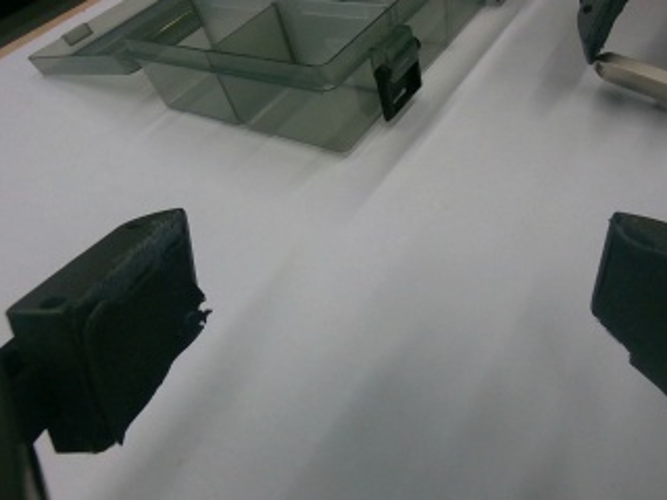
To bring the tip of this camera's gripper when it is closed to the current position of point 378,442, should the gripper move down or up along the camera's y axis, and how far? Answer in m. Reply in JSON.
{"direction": "down", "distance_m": 0.048}

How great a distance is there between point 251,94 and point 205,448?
0.143 m

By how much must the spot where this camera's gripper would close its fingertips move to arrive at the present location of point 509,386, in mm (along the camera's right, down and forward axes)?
(30, 34, 7)

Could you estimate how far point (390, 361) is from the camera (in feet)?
0.430

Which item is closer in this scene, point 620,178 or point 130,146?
point 620,178

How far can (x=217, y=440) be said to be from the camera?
128 mm

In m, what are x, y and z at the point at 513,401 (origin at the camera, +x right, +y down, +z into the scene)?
(0.047, 0.040, 0.115)

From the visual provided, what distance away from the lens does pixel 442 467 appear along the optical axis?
110 mm

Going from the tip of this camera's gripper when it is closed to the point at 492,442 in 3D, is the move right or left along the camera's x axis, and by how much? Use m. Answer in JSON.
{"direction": "right", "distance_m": 0.023}

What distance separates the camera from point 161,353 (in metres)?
0.079

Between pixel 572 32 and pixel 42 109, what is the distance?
0.314 m

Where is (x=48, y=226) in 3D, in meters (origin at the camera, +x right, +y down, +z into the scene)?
(-0.129, -0.011, 0.214)

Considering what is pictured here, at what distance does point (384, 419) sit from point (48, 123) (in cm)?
27.3

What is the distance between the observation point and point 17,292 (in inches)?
7.44

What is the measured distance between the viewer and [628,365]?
0.373ft

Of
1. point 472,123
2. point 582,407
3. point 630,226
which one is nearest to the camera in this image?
point 630,226

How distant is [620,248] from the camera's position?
0.078 m

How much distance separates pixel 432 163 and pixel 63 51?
0.301 meters

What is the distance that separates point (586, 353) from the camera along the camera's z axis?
118 mm

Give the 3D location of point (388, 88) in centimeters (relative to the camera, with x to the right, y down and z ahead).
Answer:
(2.3, -6.6, 18.4)

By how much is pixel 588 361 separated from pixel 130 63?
25.5 centimetres

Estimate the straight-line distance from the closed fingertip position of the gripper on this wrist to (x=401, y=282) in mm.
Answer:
38

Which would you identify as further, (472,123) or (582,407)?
(472,123)

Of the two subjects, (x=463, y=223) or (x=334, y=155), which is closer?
(x=463, y=223)

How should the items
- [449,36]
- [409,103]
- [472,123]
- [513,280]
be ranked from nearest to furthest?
1. [513,280]
2. [472,123]
3. [409,103]
4. [449,36]

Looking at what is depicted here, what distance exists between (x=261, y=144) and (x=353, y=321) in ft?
0.362

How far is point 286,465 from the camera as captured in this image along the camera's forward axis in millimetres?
119
